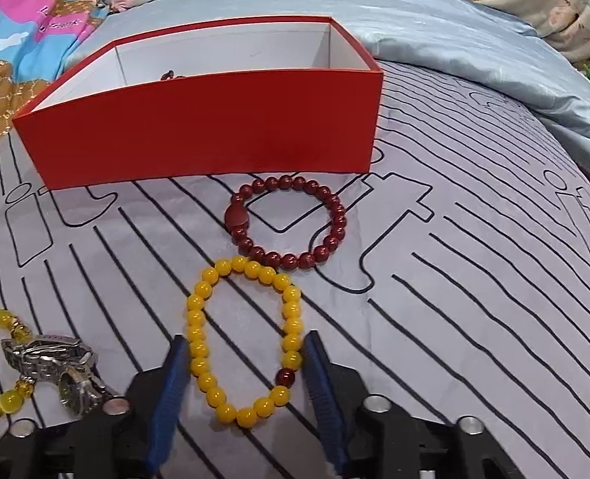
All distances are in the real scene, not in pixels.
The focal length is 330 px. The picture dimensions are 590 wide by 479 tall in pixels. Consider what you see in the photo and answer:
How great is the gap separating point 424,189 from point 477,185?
4.5cm

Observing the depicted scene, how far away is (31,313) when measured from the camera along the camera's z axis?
126 millimetres

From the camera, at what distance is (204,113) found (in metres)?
0.159

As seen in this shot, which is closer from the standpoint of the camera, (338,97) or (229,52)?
(338,97)

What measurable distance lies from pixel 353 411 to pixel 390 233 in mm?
106

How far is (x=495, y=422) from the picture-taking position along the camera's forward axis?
0.329 ft

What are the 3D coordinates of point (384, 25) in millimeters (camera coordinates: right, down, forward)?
(137, -300, 377)

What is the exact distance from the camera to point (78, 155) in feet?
0.555

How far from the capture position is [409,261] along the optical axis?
15.3 cm

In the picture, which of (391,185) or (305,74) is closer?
(305,74)

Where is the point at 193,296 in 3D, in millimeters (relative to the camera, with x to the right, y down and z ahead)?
(-44, 25, 135)

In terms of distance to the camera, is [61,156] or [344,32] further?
[344,32]

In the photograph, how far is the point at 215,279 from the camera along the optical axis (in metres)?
0.143

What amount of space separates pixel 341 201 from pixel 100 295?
0.135m

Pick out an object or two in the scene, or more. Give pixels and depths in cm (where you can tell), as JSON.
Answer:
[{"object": "yellow round-bead bracelet", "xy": [244, 339]}, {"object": "dark red bead bracelet", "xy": [290, 221]}, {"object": "red box", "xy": [203, 135], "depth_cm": 17.0}, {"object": "pale blue satin cover", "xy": [481, 31]}]

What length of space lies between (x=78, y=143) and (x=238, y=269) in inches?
5.11

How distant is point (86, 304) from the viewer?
0.432ft

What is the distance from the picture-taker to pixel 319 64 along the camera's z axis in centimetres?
30.2
